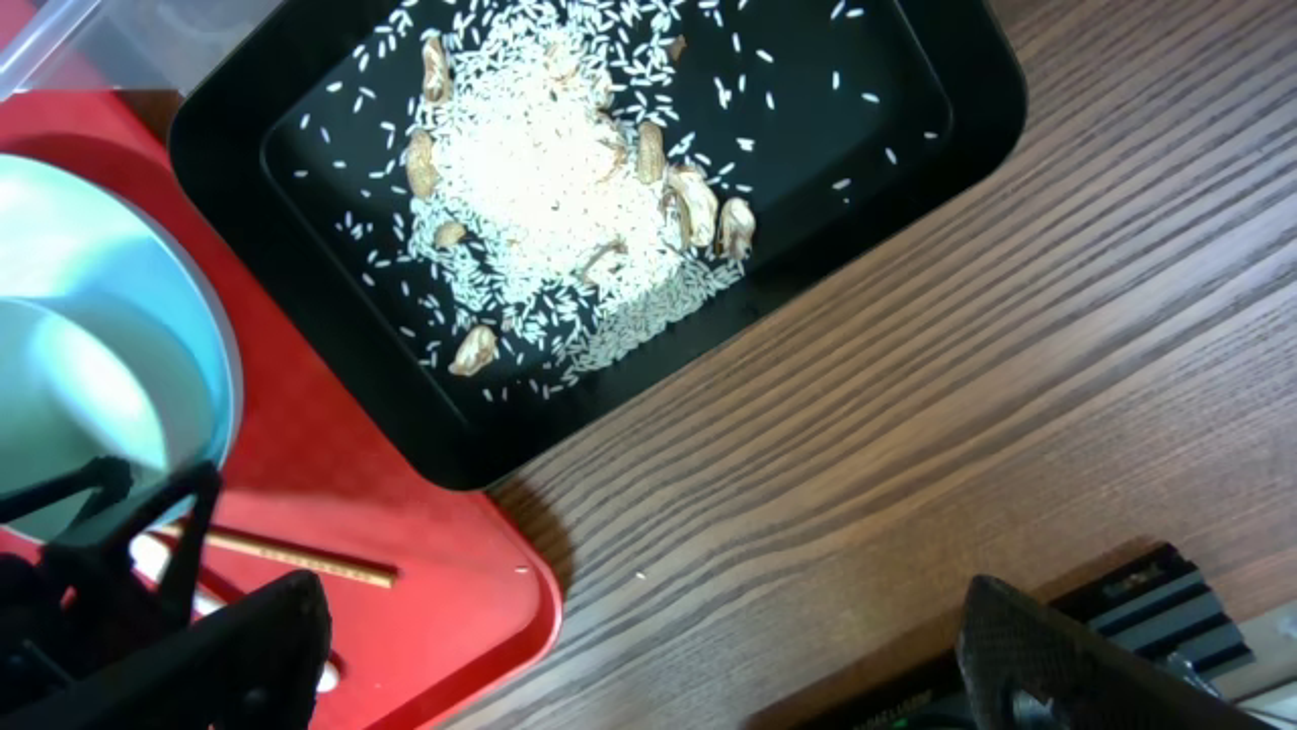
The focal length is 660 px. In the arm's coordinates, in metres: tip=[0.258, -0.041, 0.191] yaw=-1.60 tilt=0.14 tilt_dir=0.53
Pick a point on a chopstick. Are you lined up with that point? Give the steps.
Chopstick: at (232, 540)
Spot straight below the gripper: (679, 304)
Offset right in the picture ~ -0.234 m
Offset up in the picture ~ -0.134 m
Picture right, in the arm's axes = (cos(yaw), sin(yaw)) = (cos(-1.60), sin(-1.60)) = (-0.029, -1.000)
Picture up, in the arm's axes = (-sin(yaw), cos(yaw)) = (1.000, -0.029)
Move = offset right * picture right + offset up * picture up = -0.234 * (-0.029, -1.000) + (-0.134) * (1.000, -0.029) = (-0.127, 0.238) m
Target = tip + move = (0.258, -0.041) + (-0.127, 0.238) = (0.131, 0.197) m
Distance to move = sqrt((-0.127)**2 + 0.238**2) = 0.270 m
Lined up (within 0.02 m)? 0.270 >= 0.02, so no
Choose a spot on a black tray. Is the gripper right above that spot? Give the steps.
Black tray: at (925, 53)
Spot straight below the gripper: (679, 304)
Offset right in the picture ~ 0.090 m
Offset up in the picture ~ 0.100 m
Picture right, in the arm's axes = (cos(yaw), sin(yaw)) = (cos(-1.60), sin(-1.60)) = (-0.029, -1.000)
Picture up, in the arm's axes = (-sin(yaw), cos(yaw)) = (1.000, -0.029)
Move = offset right * picture right + offset up * picture up = 0.090 * (-0.029, -1.000) + 0.100 * (1.000, -0.029) = (0.097, -0.093) m
Target = tip + move = (0.258, -0.041) + (0.097, -0.093) = (0.355, -0.134) m
Distance to move = sqrt(0.097**2 + (-0.093)**2) = 0.134 m
Lined up (within 0.02 m)? 0.134 >= 0.02, so no
